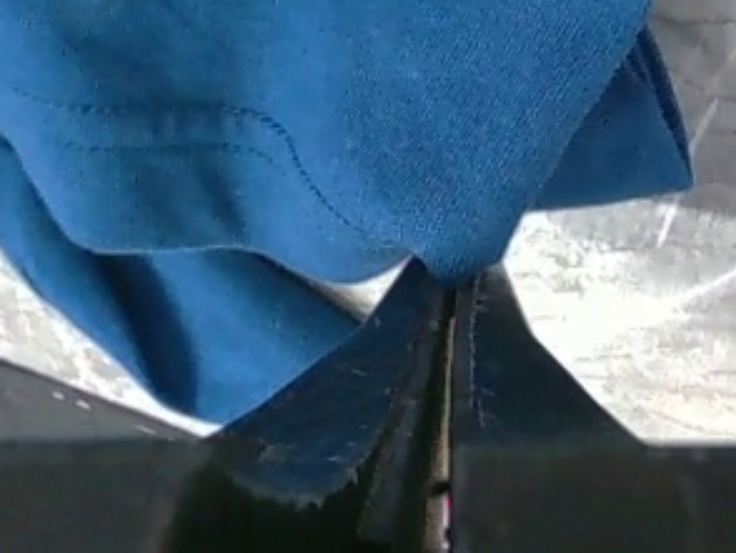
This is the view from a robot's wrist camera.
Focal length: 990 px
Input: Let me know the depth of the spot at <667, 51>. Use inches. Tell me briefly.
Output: Relative to the camera, the spot at <667, 51> sits at a depth of 5.2 inches.
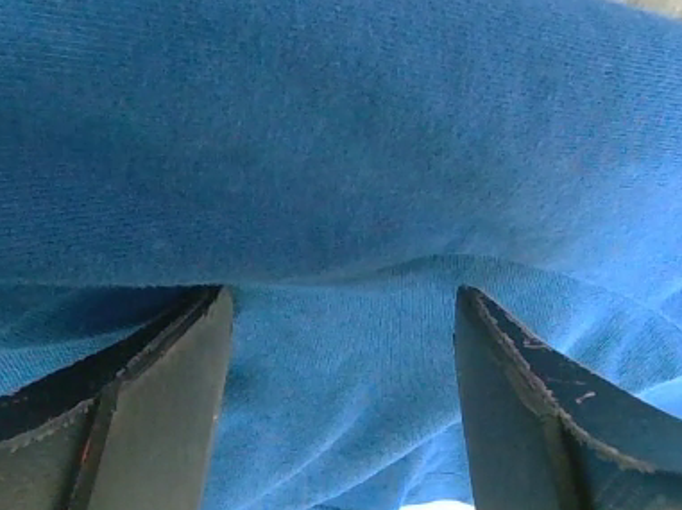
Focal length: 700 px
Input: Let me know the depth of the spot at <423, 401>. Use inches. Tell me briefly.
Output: Relative to the camera, the spot at <423, 401> sits at a depth of 7.4 inches.
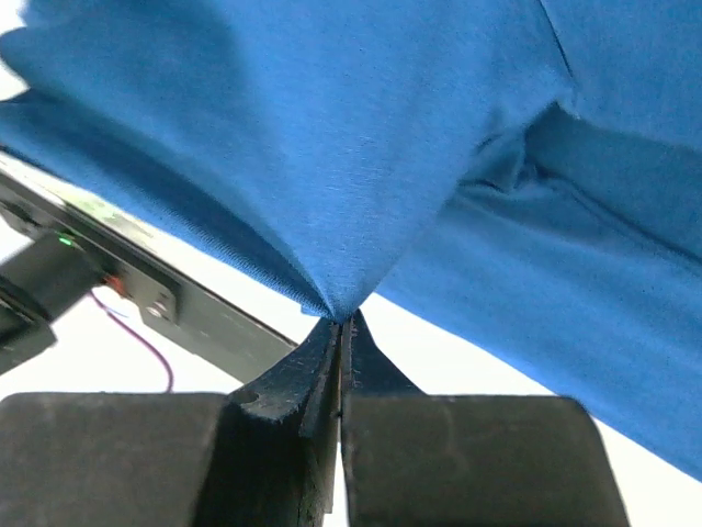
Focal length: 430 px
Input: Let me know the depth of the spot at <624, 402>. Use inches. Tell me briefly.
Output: Relative to the camera, the spot at <624, 402> sits at a depth of 8.3 inches.
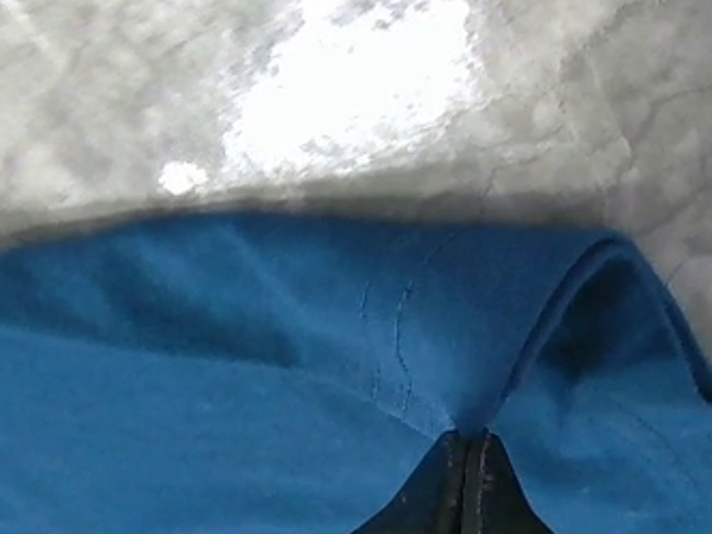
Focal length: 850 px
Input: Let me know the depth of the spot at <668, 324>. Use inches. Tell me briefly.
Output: Relative to the camera, the spot at <668, 324> sits at a depth of 5.5 inches.
